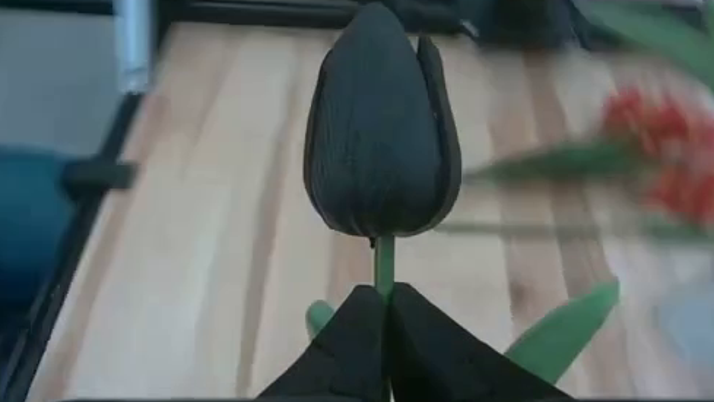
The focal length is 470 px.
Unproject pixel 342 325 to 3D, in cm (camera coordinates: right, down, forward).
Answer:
(-0.3, 2.1, 8.1)

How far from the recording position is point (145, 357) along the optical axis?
0.306m

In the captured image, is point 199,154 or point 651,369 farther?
point 199,154

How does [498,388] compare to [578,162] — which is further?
[578,162]

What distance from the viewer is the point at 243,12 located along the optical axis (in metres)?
0.496

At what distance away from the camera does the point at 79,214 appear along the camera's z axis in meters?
0.365

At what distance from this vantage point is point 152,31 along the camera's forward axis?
0.452 m

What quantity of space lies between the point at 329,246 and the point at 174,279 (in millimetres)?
117

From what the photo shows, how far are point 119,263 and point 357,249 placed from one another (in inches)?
7.02

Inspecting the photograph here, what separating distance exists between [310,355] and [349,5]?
0.484m

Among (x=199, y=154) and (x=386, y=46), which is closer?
(x=386, y=46)

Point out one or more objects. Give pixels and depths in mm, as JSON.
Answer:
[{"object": "dark maroon tulip", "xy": [381, 123], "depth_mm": 99}]

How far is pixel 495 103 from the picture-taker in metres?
0.458

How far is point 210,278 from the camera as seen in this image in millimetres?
341

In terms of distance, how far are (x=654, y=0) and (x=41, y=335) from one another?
0.662m

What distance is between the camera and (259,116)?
1.418 ft

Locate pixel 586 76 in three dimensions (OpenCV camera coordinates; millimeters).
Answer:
(227, -123, 485)

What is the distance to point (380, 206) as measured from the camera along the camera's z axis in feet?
0.324
